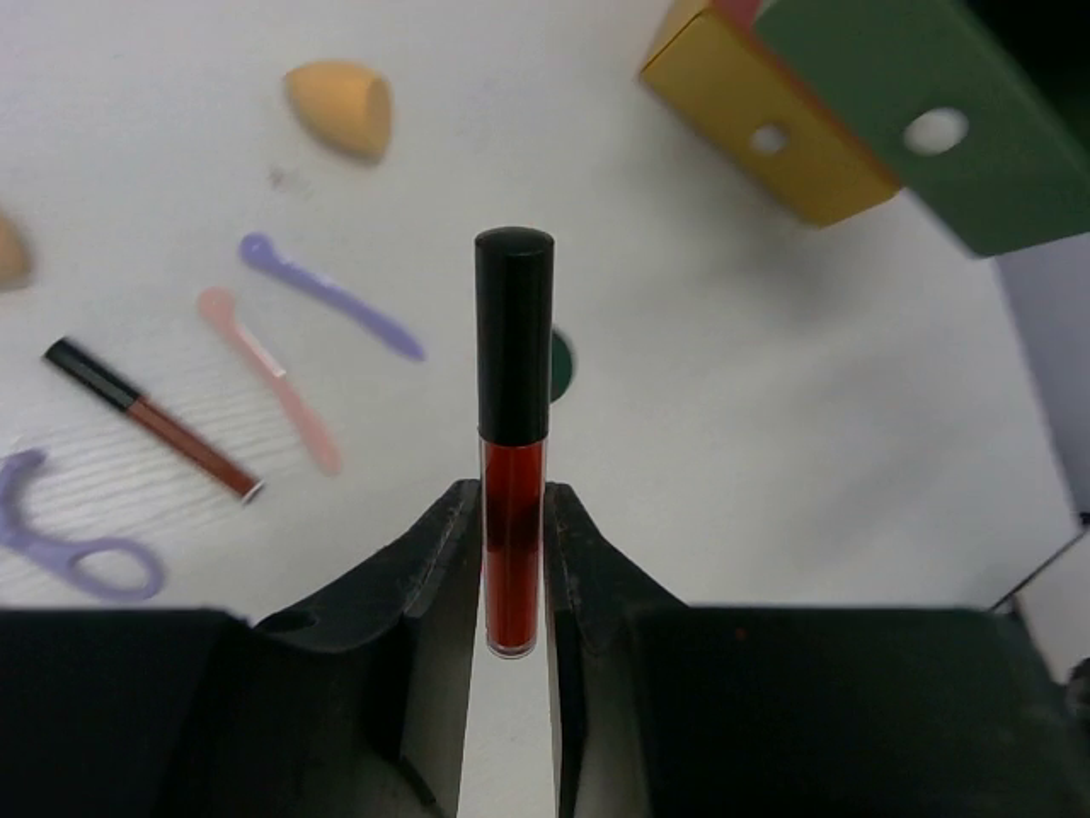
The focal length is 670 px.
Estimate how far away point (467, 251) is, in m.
0.377
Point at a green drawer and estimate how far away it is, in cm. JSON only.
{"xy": [883, 60], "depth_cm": 28.3}
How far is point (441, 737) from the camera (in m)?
0.088
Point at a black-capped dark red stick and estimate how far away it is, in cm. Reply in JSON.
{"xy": [65, 357], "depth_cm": 27.7}
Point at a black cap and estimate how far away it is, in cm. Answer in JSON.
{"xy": [513, 254], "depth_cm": 10.4}
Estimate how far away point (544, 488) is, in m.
0.137
